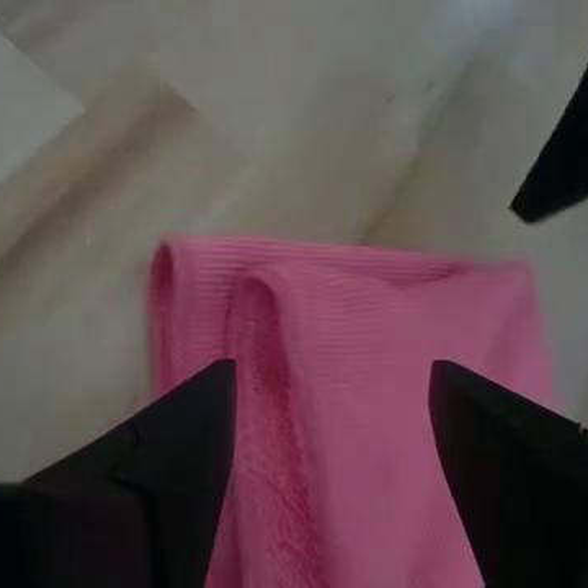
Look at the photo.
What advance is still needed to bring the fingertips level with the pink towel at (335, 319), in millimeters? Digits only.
52
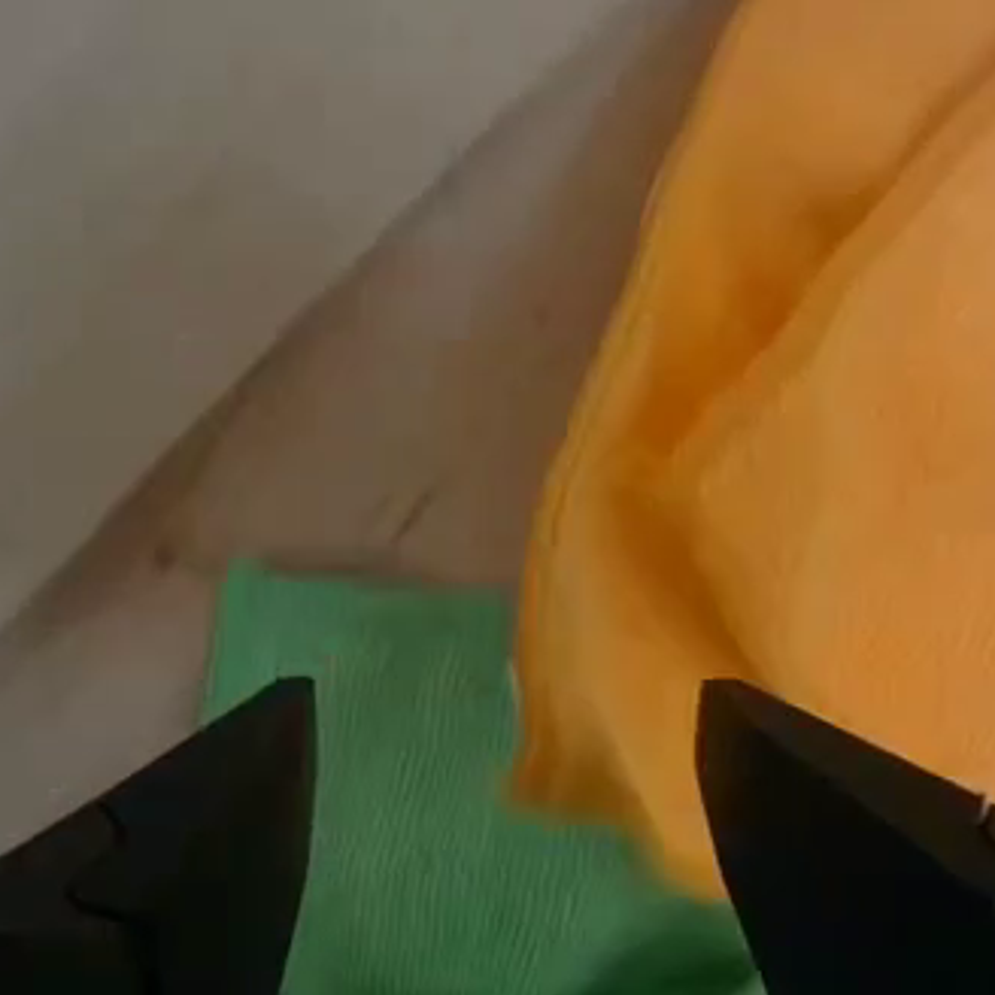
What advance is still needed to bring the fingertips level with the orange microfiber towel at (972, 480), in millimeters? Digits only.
48
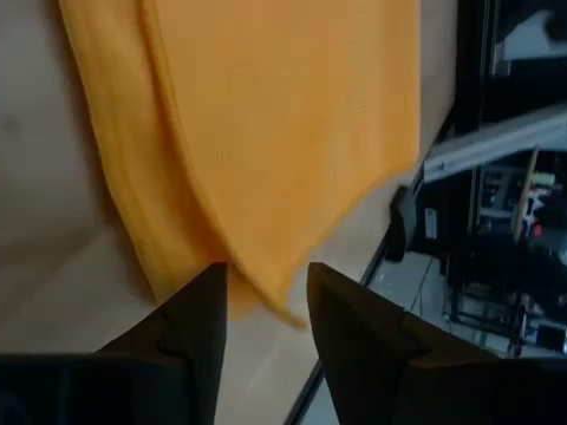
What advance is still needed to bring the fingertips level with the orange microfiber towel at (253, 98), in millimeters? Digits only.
31
